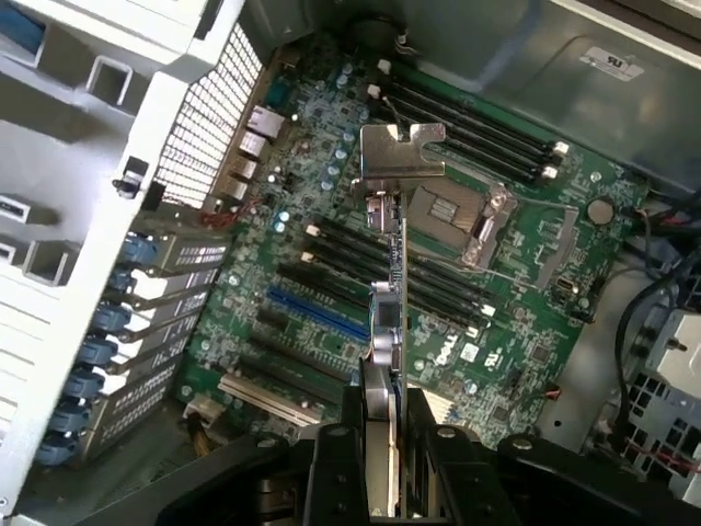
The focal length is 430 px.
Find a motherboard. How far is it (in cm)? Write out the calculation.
Pixel: (517, 236)
Opposite edges: (238, 212), (572, 347)
Size in the image = √((572 - 238)² + (347 - 212)²) = 360 px
Physical size ≈ 28.8 cm
Distance = focal length × physical size / size in the image = 430 × 28.8 / 360 = 34.4 cm
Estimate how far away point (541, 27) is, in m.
0.23
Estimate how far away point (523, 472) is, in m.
0.09
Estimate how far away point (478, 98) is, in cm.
33.3
